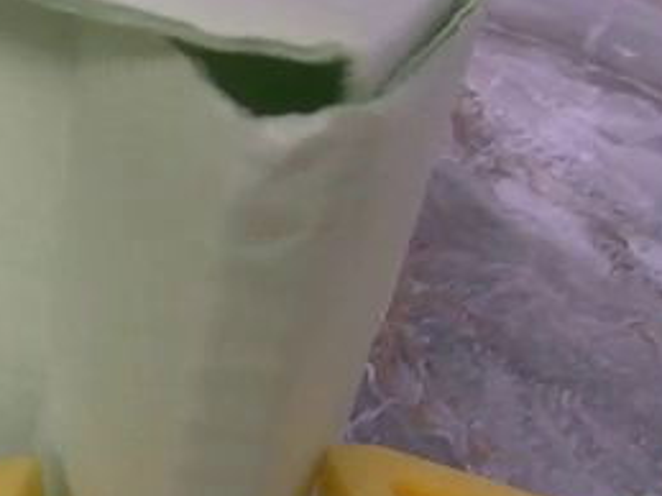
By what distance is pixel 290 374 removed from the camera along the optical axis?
0.071m

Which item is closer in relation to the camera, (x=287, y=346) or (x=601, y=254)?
(x=287, y=346)

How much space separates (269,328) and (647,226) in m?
0.258

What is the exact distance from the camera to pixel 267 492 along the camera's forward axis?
7.7 centimetres

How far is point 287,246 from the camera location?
64mm

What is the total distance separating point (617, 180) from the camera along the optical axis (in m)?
0.316

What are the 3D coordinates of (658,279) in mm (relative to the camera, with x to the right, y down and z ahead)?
(89, 8, 296)

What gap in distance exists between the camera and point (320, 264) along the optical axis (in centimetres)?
6.6

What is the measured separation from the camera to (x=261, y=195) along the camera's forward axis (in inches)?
2.43

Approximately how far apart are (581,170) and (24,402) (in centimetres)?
23.3

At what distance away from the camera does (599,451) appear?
0.259 meters

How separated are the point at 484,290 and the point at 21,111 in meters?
0.201

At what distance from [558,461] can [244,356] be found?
0.200m

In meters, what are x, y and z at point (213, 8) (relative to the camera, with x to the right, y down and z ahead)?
(-0.007, -0.015, 0.062)

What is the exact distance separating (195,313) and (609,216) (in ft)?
0.837

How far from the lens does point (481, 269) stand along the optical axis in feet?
0.933

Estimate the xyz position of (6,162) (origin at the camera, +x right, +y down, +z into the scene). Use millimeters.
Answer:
(-33, -8, 97)

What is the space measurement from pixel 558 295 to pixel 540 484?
0.184ft

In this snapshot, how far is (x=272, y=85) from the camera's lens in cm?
6.1
